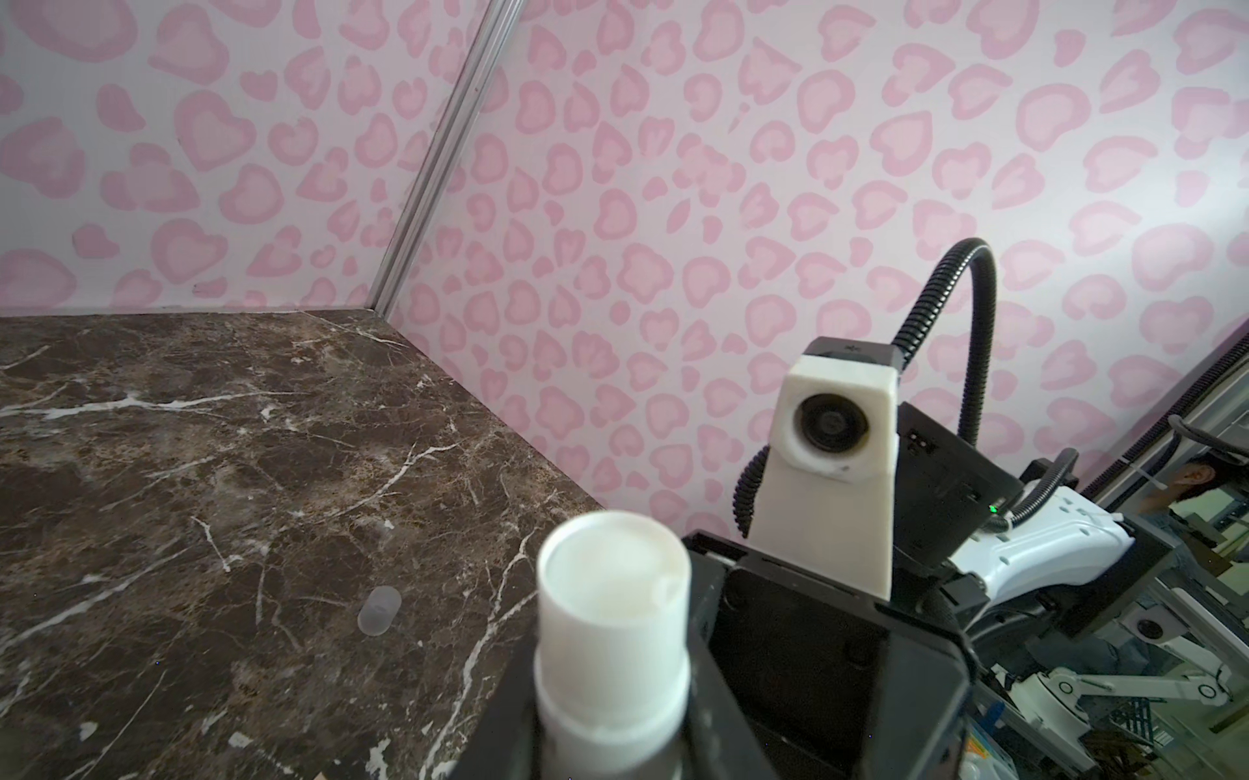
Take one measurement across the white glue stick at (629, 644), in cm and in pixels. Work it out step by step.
Real size ≈ 2.2 cm
Edges: (537, 644), (686, 645)
Apparent size = sqrt((686 - 537)^2 + (645 - 644)^2) = 149 px
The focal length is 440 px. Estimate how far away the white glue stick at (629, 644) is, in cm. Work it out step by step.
Depth = focal length * real size / apparent size = 440 * 2.2 / 149 = 6.5 cm
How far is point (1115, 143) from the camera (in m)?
0.514
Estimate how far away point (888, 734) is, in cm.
10.5
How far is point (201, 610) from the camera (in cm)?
29.6
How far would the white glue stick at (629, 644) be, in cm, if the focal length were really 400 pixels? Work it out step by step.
Depth = focal length * real size / apparent size = 400 * 2.2 / 149 = 5.9 cm
